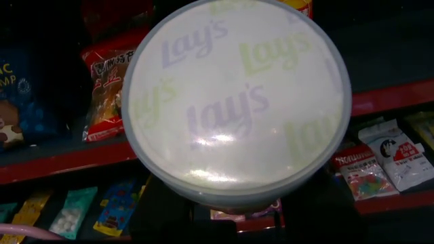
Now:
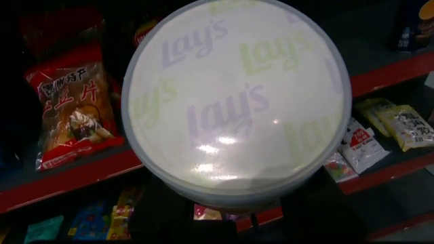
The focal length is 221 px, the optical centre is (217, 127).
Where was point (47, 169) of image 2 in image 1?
[92, 141]
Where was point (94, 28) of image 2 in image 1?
[145, 14]
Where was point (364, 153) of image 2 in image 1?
[409, 170]
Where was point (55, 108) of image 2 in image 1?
[104, 86]
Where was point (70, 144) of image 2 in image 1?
[113, 121]
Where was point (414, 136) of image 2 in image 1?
out of view
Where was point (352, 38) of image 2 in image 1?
[415, 41]
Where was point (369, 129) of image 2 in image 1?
[419, 144]
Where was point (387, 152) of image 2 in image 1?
out of view
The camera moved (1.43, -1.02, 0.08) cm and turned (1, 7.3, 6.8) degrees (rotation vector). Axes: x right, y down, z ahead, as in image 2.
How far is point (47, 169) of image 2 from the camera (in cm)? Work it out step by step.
Same point in image 1: (92, 141)
Lens distortion: small
Corrected for the turn = (92, 141) rotated by (-1, -7.3, -6.8) degrees = (55, 164)
Parallax in x = 55 - 47 = 8 px, too small to triangulate
Depth by eye ≈ 44.8 cm
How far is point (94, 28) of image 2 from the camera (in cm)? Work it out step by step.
Same point in image 1: (145, 14)
Lens distortion: small
Corrected for the turn = (145, 14) rotated by (-1, -7.3, -6.8) degrees = (100, 24)
Parallax in x = 100 - 94 = 6 px, too small to triangulate
Depth by eye ≈ 53.5 cm
